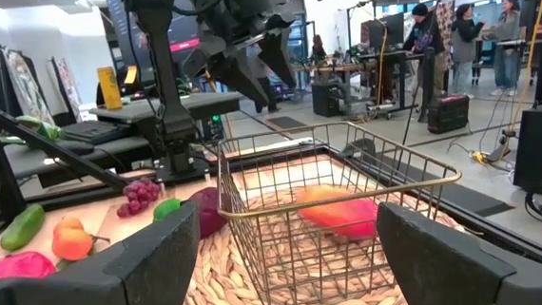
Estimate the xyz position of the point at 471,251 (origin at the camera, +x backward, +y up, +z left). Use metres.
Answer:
(-0.069, -0.022, -0.045)

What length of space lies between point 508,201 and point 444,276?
2494 millimetres

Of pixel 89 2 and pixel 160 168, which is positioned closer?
pixel 160 168

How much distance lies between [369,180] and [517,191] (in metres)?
2.159

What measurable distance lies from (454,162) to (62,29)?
5.739 meters

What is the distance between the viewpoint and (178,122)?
67.3cm

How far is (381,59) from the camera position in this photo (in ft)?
14.053

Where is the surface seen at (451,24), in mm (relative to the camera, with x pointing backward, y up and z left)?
(-4113, 1684, -2366)

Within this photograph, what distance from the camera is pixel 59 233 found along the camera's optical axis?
0.453 meters

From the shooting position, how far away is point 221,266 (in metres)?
0.387

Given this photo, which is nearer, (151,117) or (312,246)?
(312,246)

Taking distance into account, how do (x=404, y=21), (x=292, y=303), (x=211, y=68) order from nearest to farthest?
(x=292, y=303) < (x=211, y=68) < (x=404, y=21)

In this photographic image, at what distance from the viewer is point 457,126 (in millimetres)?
3695

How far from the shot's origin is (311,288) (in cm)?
33.2

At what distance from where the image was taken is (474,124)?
3.669m

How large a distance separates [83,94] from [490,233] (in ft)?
19.729

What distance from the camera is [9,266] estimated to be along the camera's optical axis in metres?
0.331
